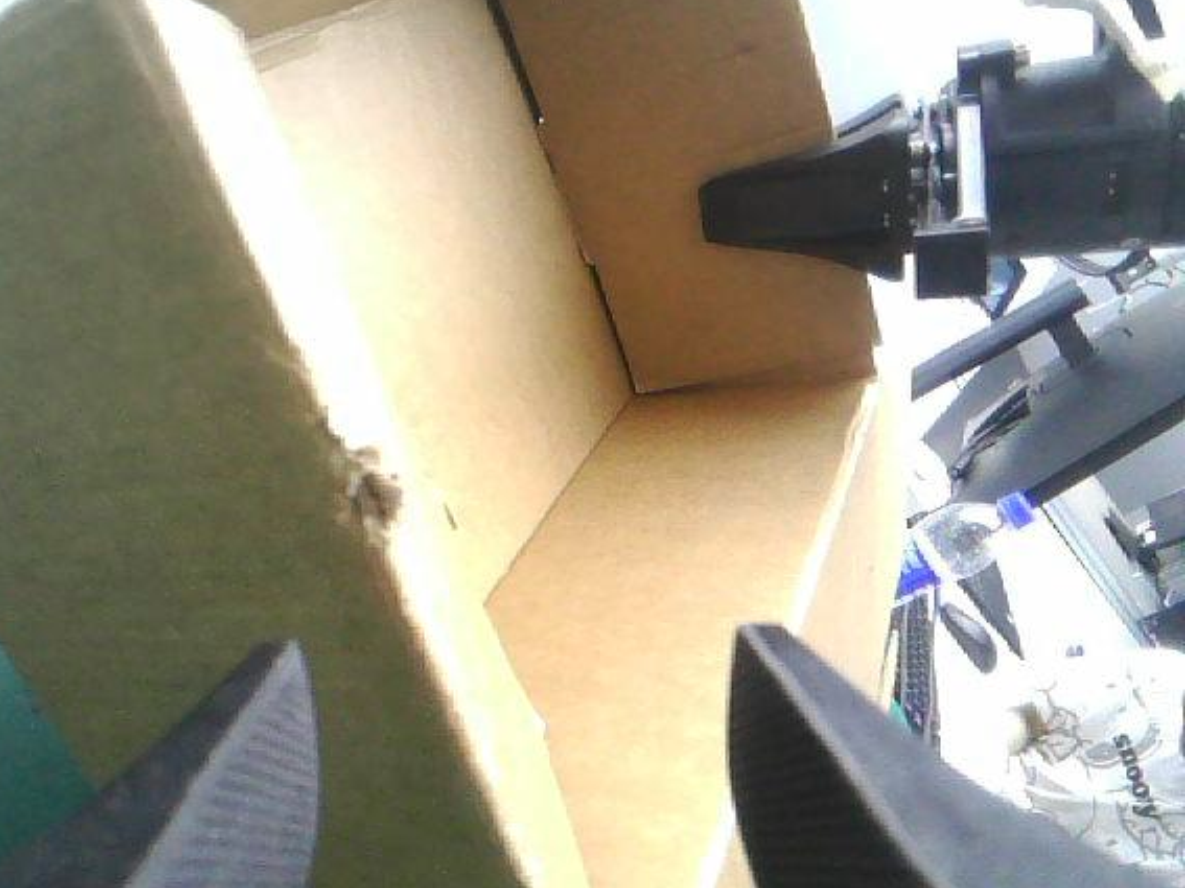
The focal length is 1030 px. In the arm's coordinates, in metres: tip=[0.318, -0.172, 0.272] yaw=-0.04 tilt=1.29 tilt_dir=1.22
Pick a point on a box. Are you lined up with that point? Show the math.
Box: at (258, 343)
Where the gripper would land if lowered vertically: (446, 749)
Gap right in the picture ≈ -0.045 m
Gap up in the picture ≈ 0.025 m
Picture right, in the arm's axes = (cos(yaw), sin(yaw)) = (cos(-0.04), sin(-0.04)) = (0.999, -0.040)
Picture up, in the arm's axes = (-sin(yaw), cos(yaw)) = (0.040, 0.999)
Move = gap right · picture right + gap up · picture up = -0.045 · (0.999, -0.040) + 0.025 · (0.040, 0.999) = (-0.044, 0.027) m
Goal = tip + move = (0.318, -0.172) + (-0.044, 0.027) = (0.274, -0.145) m
Distance to move = √((-0.044)² + 0.027²) = 0.052 m
Lined up (within 0.02 m)? 0.052 ≥ 0.02, so no
